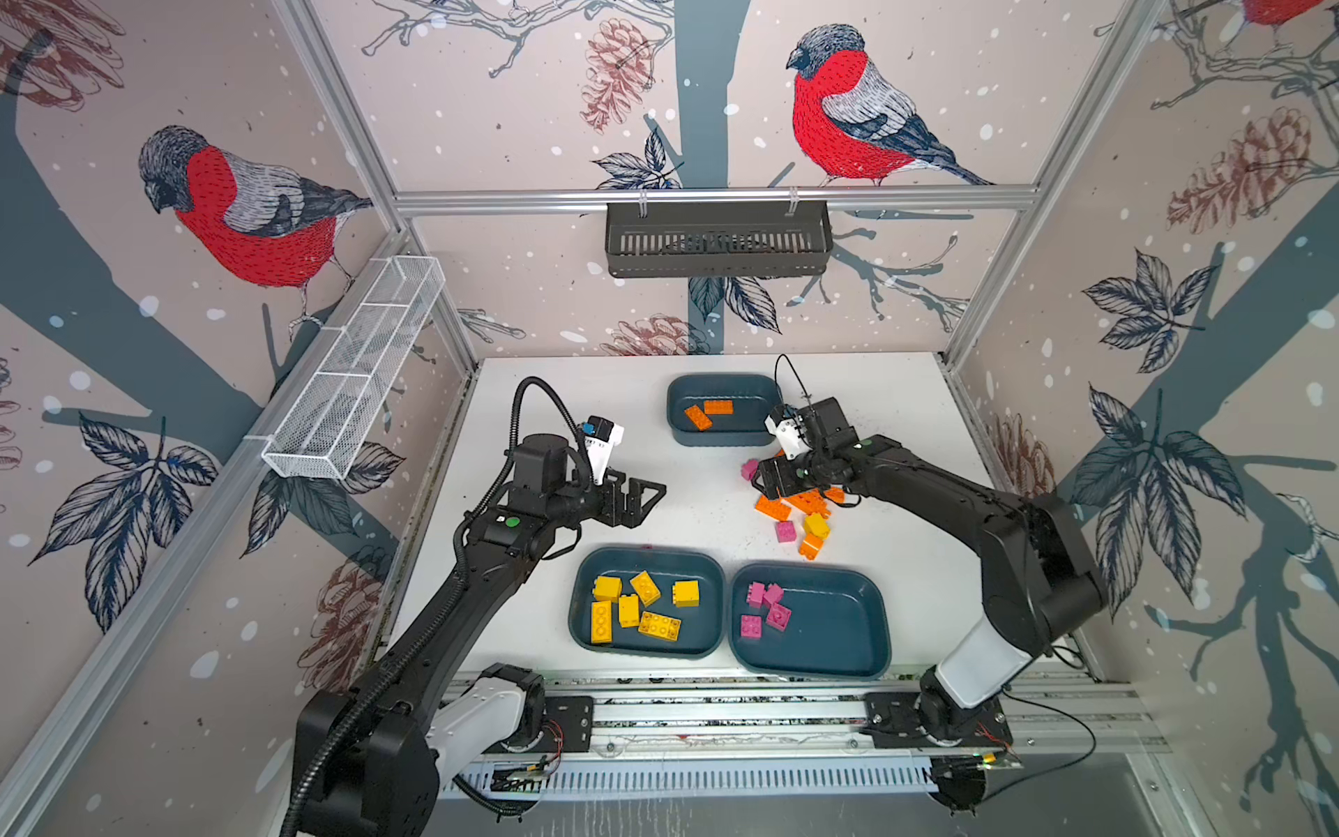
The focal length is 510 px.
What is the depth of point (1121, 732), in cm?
74.3
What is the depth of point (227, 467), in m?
0.616
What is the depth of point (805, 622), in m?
0.833
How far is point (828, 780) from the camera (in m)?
0.702
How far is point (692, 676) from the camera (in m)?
0.809
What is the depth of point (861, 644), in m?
0.821
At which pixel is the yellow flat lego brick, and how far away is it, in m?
(642, 584), 0.876 m
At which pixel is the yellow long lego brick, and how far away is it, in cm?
(601, 612), 85.1 cm
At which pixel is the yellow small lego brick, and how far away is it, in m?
(817, 525), 0.938 m
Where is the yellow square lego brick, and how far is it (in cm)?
(685, 593), 85.1 cm
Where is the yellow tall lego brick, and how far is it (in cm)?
(629, 605), 83.5 cm
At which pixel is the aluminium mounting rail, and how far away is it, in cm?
(702, 725), 75.3 cm
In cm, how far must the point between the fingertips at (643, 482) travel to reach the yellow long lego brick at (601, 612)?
24.4
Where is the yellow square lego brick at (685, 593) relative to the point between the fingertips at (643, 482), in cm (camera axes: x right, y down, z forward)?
6.7, 19.5, 5.4
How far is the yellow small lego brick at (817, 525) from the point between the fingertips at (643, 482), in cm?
35.6
